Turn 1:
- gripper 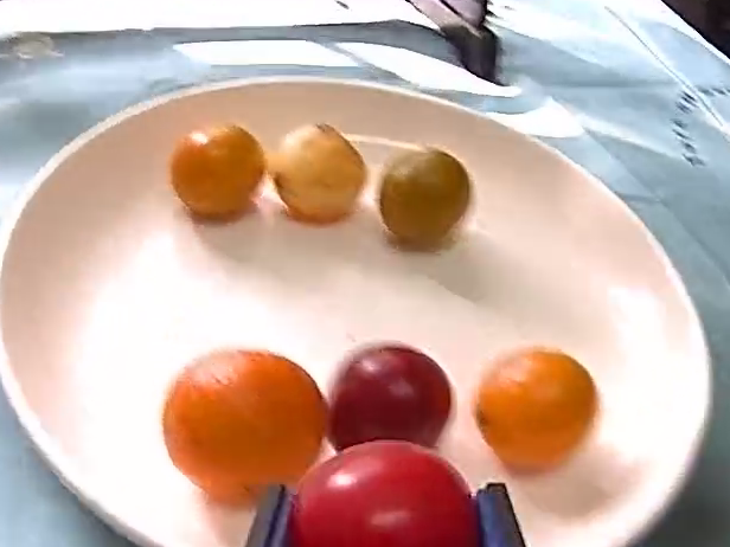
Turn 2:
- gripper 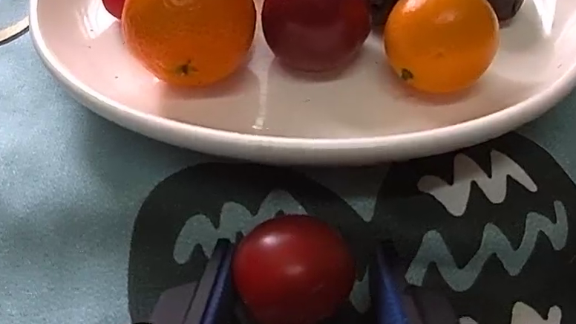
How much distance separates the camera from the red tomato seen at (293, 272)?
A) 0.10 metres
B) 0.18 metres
A) 0.10 metres

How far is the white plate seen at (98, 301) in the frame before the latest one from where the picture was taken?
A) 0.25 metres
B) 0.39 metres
A) 0.25 metres

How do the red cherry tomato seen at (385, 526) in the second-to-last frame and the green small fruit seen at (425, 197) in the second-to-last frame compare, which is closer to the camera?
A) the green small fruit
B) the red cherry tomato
B) the red cherry tomato

